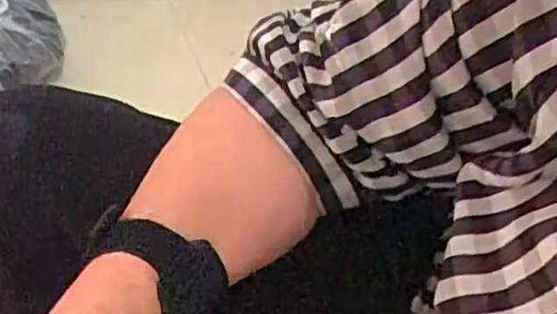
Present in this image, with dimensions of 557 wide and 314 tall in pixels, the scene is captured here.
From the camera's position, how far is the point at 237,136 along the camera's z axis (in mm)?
327

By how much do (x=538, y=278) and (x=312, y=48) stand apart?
0.451 feet

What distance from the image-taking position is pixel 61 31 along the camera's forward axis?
105.3 centimetres

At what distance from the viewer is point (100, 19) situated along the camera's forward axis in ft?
3.64

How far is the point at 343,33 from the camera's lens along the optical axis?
1.002ft

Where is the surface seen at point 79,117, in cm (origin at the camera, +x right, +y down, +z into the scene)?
(-11.7, -2.3, 38.3)

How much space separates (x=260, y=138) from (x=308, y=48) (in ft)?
0.16

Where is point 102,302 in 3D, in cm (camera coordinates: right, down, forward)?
(-6.2, 5.1, 23.4)

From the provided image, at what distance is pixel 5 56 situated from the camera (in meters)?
0.96

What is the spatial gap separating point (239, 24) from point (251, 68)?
898 millimetres

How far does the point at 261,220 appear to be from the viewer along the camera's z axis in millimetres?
315

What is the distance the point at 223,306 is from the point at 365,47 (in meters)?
0.16

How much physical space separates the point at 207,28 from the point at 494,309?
1006 mm

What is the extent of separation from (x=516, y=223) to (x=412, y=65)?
0.240 feet

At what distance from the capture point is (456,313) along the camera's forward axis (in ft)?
0.94

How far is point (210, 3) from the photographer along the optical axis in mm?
1238

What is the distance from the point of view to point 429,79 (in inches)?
11.20

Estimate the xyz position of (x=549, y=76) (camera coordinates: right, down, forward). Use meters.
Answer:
(0.082, -0.026, 0.227)
